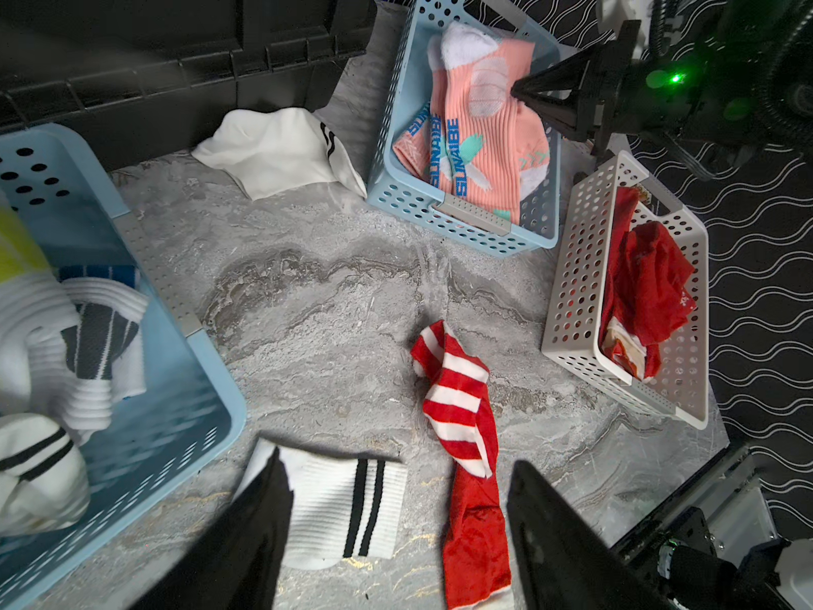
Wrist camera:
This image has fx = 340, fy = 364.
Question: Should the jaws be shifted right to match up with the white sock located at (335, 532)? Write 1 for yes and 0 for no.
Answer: 0

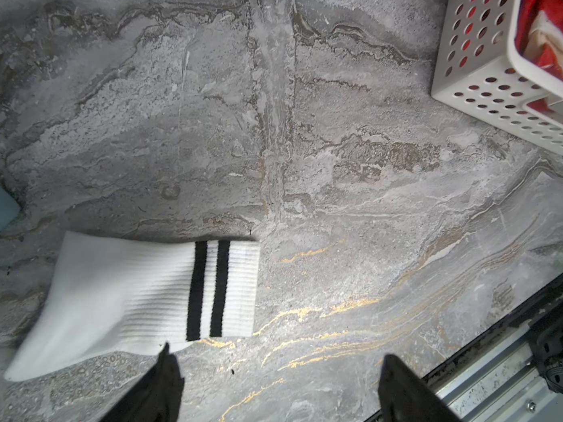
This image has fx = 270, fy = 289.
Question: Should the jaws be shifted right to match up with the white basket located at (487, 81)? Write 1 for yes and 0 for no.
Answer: 1

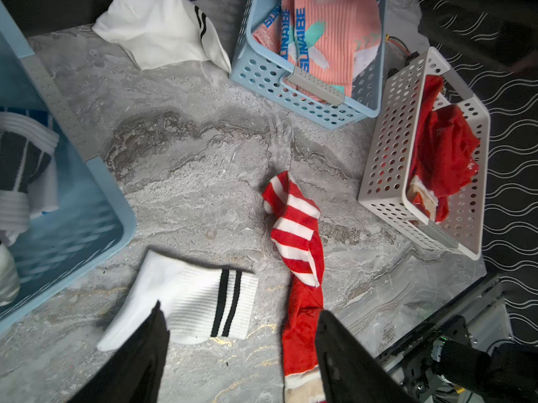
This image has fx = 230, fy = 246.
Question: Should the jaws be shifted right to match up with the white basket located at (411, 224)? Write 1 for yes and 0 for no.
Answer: 1

